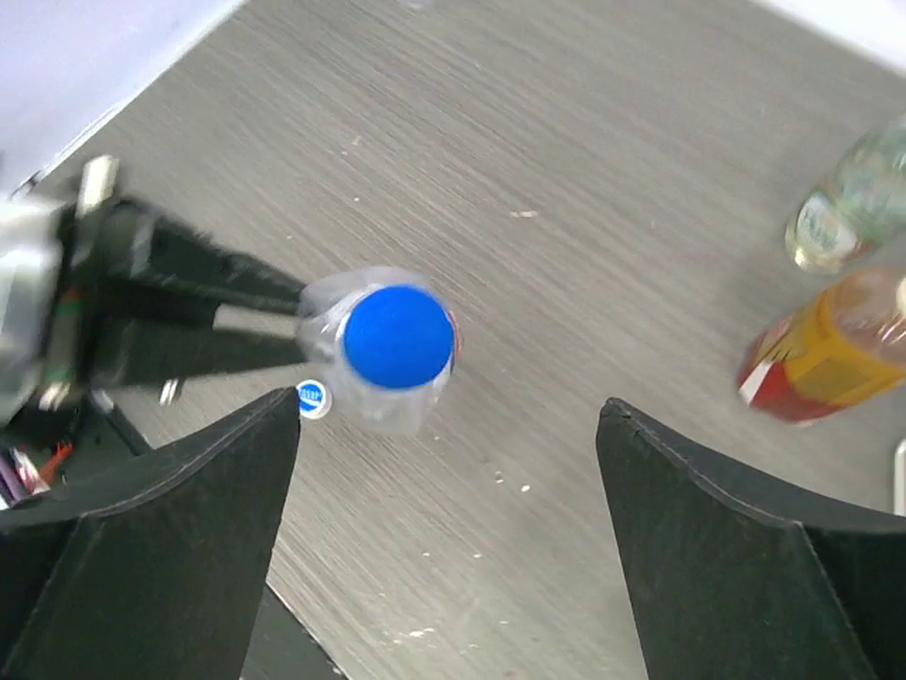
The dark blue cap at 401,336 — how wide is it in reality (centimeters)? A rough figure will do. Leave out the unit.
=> 3
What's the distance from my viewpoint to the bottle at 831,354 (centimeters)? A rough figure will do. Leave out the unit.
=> 31
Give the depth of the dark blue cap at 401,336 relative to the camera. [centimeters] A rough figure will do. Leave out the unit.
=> 15
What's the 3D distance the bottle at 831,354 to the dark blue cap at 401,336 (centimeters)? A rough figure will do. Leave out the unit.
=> 28
